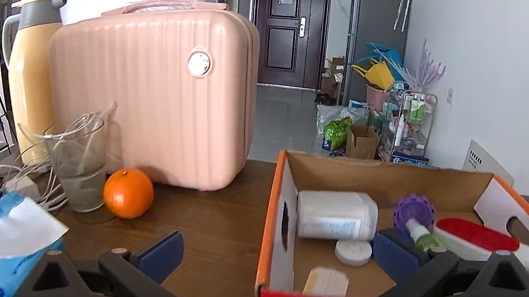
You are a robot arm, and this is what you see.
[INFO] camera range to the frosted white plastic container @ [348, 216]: 30 cm
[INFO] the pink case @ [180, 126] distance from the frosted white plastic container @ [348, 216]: 22 cm
